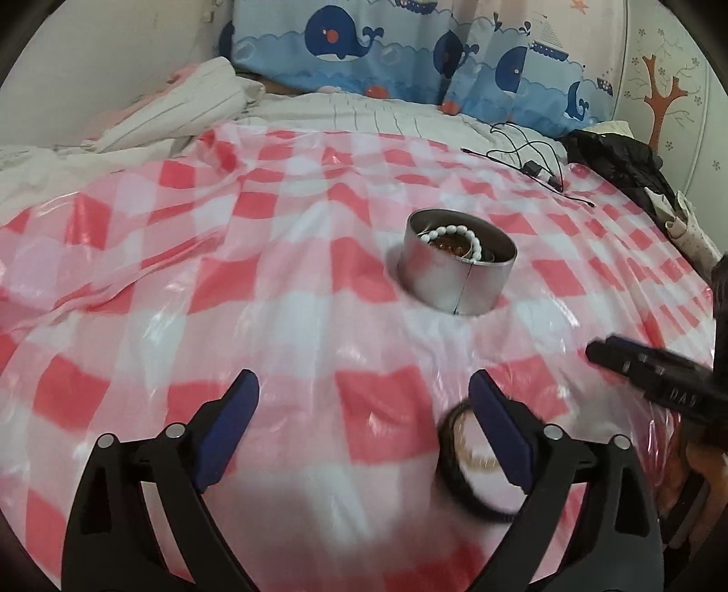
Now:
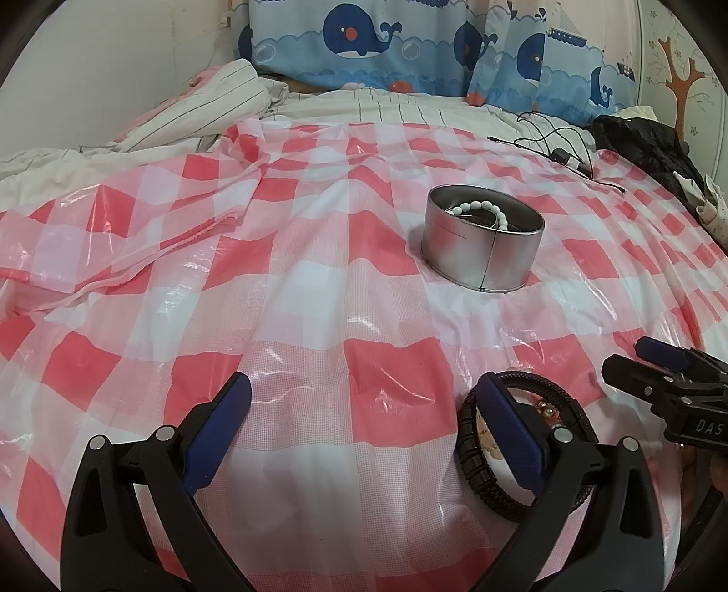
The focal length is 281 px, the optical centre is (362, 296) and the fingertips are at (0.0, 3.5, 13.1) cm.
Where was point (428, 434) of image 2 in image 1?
[414, 453]
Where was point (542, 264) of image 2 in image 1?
[512, 286]
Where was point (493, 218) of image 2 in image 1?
[467, 243]
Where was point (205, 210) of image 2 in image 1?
[185, 227]
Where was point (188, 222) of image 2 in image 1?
[169, 240]
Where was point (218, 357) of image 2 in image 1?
[211, 385]
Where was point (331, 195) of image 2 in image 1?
[313, 218]
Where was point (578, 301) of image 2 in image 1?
[546, 321]
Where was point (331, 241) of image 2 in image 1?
[314, 268]
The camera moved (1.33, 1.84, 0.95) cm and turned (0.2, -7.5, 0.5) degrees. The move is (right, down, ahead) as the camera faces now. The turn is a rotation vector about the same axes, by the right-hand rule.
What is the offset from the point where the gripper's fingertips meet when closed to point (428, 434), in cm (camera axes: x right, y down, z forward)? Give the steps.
Same point in image 1: (414, 453)
Lens distortion: noticeable, but triangulation still works here
Without the rotation = (414, 453) rotated by (-0.2, 7.5, -0.5) degrees = (455, 459)
Disparity in x = 455 - 428 = 27 px
Pixels from centre = 455 - 362 = 93 px
Depth = (focal length * move right - pixels from centre * move ahead) / disparity = (281 * 1.33 - 93 * 0.95) / 27 = (373.73 - 88.35) / 27 = 285.38 / 27 = 10.6 cm
Right of the camera ≈ 2.8 cm
Down from the camera ≈ 5.8 cm
Offset = (right, down, depth) - fingertips = (2.8, 5.8, 10.6) - (0.0, 3.5, 13.1) = (2.8, 2.3, -2.5) cm
If I closed now, would that point be between the fingertips? maybe
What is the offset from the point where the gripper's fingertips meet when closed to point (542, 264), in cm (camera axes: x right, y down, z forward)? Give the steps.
Same point in image 1: (512, 286)
Lens distortion: too large to triangulate
Depth by eye ≈ 20.7 cm
Right of the camera ≈ 15.7 cm
Down from the camera ≈ -2.7 cm
Offset = (right, down, depth) - fingertips = (15.7, -2.7, 20.7) - (0.0, 3.5, 13.1) = (15.7, -6.2, 7.6) cm
If I closed now, would that point be between the fingertips? no
